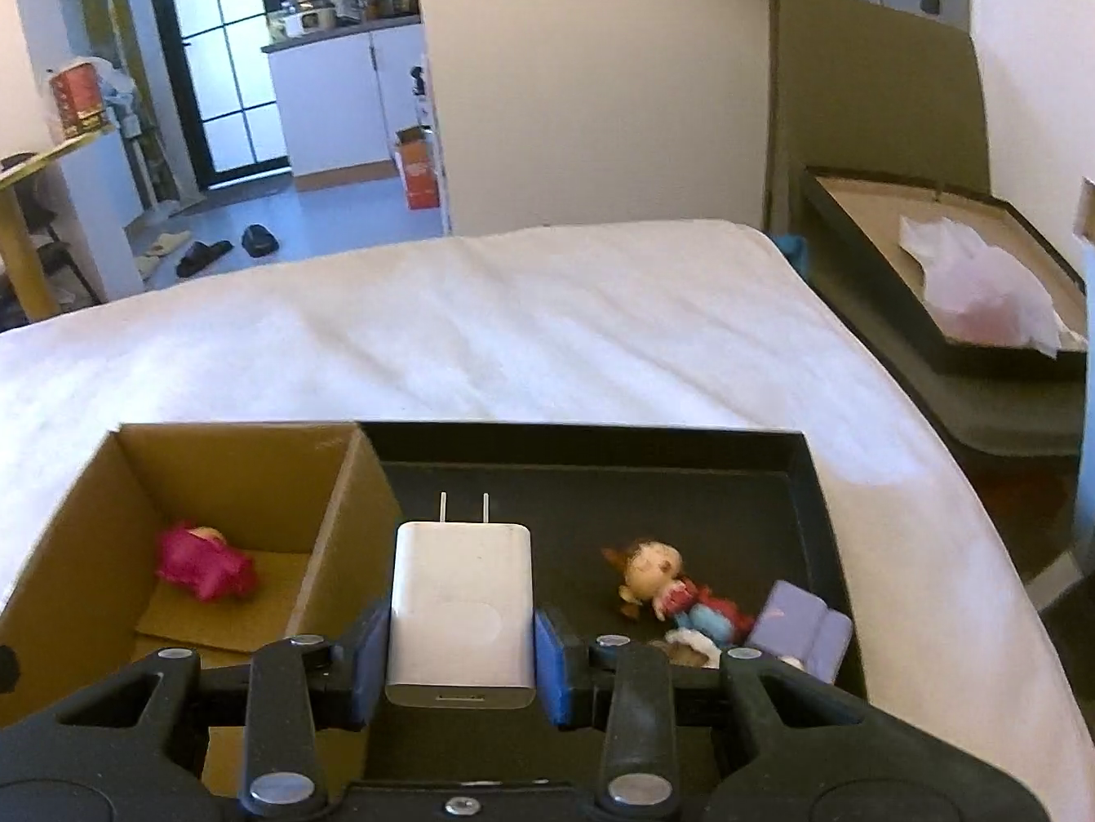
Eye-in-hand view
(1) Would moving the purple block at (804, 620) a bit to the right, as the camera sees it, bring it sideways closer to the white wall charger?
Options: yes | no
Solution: no
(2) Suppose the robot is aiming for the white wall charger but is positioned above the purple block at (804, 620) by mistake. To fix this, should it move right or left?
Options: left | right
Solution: left
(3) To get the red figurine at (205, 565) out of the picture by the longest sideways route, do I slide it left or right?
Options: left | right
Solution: right
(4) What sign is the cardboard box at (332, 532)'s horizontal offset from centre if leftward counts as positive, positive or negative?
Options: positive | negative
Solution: positive
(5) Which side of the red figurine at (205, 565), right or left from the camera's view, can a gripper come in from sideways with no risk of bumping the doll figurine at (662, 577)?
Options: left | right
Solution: left
